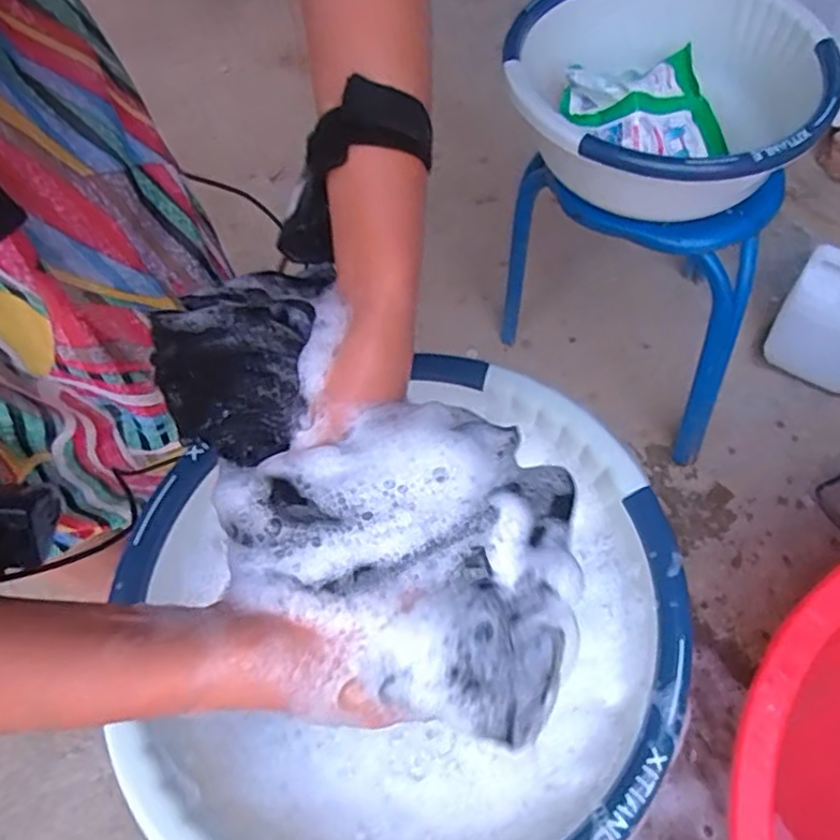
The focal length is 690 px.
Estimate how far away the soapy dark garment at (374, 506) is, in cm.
32.5
